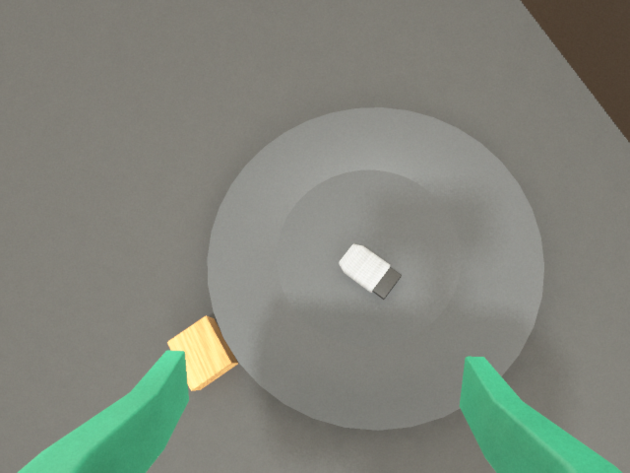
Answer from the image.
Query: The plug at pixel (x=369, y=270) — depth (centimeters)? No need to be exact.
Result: about 26 cm
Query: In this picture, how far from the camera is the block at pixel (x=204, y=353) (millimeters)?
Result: about 256 mm
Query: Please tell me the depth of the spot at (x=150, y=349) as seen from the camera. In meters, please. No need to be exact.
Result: about 0.28 m
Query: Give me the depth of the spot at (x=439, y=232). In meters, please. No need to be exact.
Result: about 0.27 m
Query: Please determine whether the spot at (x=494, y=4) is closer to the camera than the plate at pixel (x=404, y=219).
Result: no
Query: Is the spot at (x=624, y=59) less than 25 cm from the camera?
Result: no
